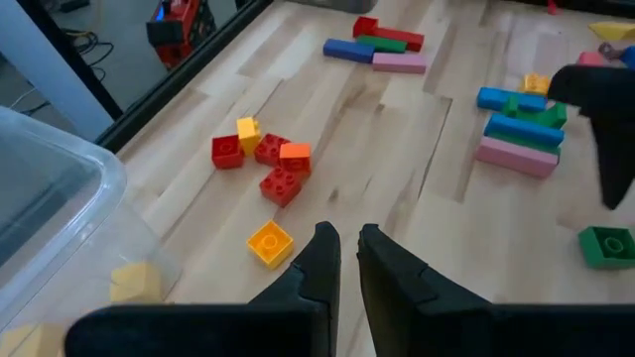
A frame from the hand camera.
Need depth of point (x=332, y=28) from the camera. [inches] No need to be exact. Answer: Somewhere near 21 inches.
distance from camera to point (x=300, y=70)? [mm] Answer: Approximately 474 millimeters.
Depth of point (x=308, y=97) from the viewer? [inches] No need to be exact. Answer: Approximately 17 inches.
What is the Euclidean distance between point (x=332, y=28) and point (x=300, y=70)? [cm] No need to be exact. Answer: 12 centimeters or so.
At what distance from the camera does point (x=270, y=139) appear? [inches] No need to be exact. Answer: It's about 15 inches away.
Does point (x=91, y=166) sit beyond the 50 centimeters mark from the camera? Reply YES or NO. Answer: NO
